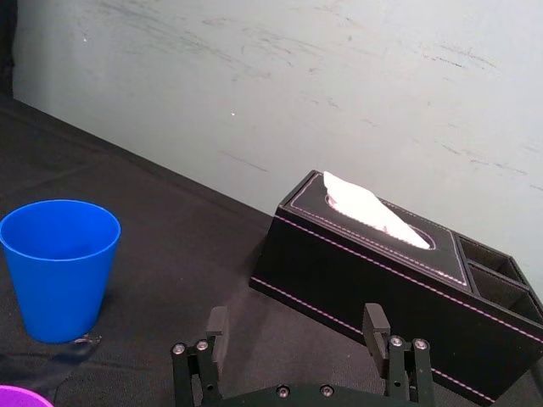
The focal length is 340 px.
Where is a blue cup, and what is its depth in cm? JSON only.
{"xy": [59, 243], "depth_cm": 23.5}
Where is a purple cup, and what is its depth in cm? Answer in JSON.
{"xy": [18, 393], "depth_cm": 12.3}
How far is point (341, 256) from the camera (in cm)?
28.4
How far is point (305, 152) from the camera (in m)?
0.675
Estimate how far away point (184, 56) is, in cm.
69.3
